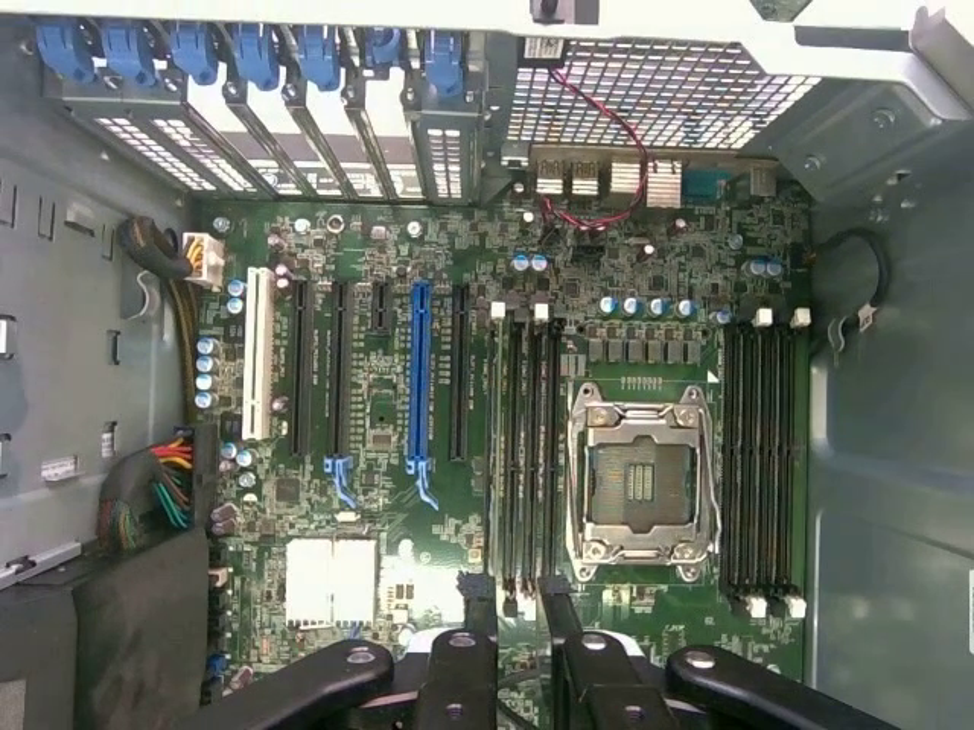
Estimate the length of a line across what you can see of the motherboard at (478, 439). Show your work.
Physical size ≈ 30.7 cm
Edges: (223, 445), (808, 433)
Size in pixels = √((808 − 223)² + (445 − 433)²) = 585 px
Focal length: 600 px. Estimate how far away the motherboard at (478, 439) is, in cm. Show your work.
Depth = focal length × physical size / size in pixels = 600 × 30.7 / 585 = 31.5 cm
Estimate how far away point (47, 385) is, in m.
0.213
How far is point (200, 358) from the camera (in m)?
0.304
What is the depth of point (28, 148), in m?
0.199
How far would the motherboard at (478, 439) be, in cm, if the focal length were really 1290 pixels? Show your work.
Depth = focal length × physical size / size in pixels = 1290 × 30.7 / 585 = 67.7 cm
